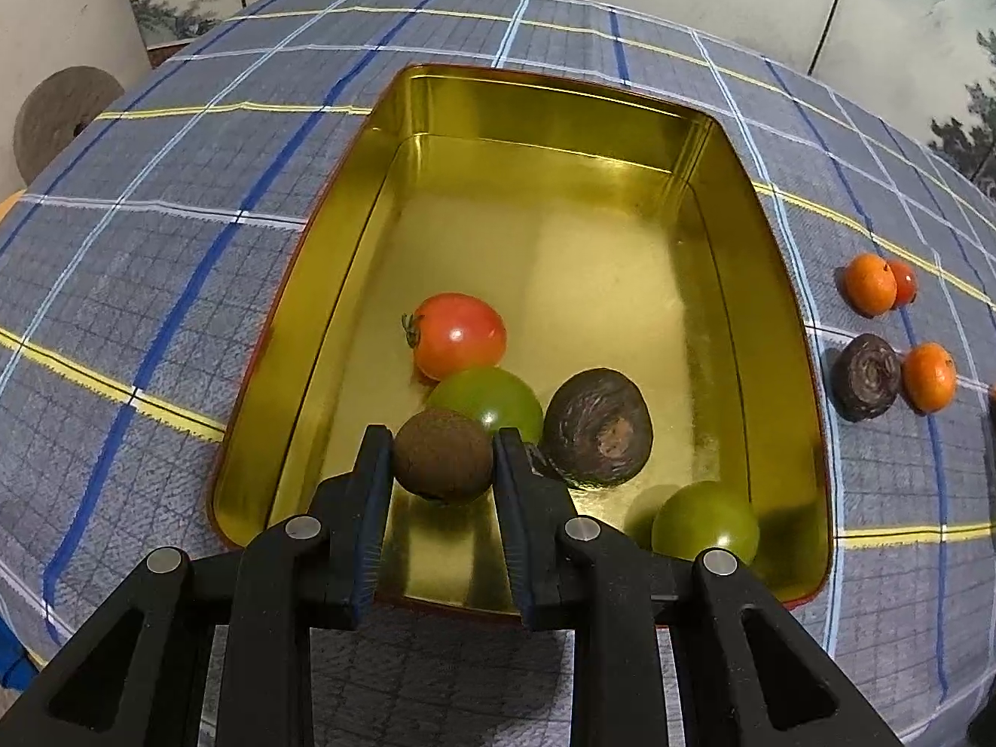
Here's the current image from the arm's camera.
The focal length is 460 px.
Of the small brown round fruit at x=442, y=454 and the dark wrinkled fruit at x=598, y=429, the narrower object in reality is the small brown round fruit.
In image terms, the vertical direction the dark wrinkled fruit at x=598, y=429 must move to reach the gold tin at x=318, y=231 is up.
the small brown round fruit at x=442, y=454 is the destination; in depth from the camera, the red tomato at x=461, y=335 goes closer
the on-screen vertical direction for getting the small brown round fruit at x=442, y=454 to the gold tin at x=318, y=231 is up
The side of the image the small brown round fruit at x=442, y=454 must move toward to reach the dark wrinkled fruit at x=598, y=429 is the right.
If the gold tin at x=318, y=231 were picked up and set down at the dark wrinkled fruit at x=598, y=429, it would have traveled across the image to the right.
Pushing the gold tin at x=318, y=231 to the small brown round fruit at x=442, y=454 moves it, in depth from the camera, closer
